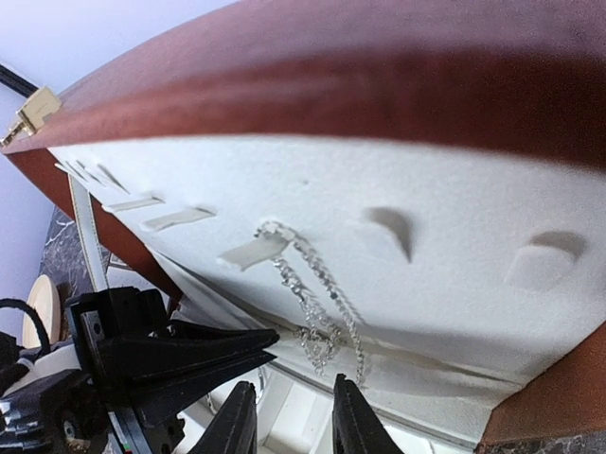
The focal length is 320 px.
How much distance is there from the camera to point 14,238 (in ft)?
1.878

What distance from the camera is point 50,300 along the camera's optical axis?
18.92 inches

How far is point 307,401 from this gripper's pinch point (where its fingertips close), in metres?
0.151

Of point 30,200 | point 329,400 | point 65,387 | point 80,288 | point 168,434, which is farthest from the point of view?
point 30,200

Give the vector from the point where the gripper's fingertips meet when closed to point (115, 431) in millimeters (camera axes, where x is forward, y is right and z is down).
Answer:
(37, -96, 57)

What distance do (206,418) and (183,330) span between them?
0.139m

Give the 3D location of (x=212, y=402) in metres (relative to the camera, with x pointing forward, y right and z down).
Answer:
(0.263, -0.075, 0.161)

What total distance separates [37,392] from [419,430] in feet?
0.536

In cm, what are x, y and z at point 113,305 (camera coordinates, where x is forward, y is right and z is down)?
(15.6, -9.9, 4.3)

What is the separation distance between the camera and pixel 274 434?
0.224 meters

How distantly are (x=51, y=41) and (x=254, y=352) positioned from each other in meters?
0.779

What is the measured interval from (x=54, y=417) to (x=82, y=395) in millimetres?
27

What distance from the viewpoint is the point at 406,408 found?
0.137m

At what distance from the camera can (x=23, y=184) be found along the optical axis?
60.6 centimetres

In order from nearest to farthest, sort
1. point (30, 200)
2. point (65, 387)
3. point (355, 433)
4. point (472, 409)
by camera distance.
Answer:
point (355, 433), point (65, 387), point (472, 409), point (30, 200)

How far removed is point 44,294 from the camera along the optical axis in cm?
49.9

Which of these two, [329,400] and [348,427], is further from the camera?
[329,400]

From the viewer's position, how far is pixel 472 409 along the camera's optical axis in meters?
0.122

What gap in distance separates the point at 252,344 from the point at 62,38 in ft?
2.472

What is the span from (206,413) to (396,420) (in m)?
0.196

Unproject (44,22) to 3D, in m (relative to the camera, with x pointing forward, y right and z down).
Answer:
(0.442, -0.522, -0.430)

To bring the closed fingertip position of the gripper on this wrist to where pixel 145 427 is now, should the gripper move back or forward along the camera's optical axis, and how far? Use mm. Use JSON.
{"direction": "forward", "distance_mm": 37}

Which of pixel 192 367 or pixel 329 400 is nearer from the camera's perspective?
pixel 192 367

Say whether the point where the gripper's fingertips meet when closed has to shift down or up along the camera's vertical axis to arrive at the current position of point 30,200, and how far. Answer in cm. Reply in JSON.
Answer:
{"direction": "up", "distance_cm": 11.8}

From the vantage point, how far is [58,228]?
0.585 meters

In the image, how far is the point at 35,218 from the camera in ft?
2.046
